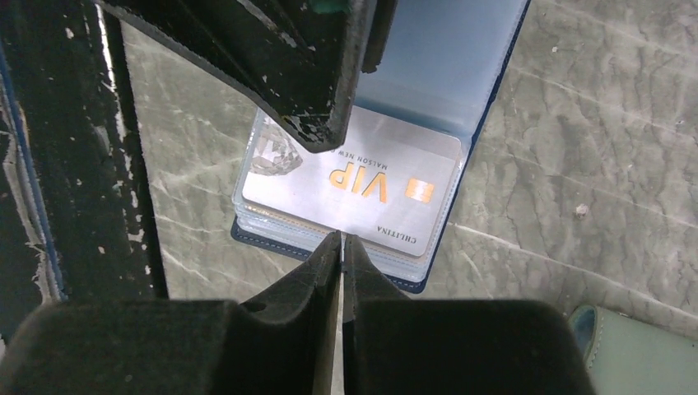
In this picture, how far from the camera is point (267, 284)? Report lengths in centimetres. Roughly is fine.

Roughly 20 centimetres from the viewpoint.

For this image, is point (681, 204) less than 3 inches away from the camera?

No

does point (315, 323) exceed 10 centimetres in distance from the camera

No

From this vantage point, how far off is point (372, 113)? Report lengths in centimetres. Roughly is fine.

About 15 centimetres.

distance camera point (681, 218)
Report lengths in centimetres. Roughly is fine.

I'd say 16 centimetres.

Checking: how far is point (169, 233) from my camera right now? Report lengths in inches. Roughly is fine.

Looks like 8 inches.

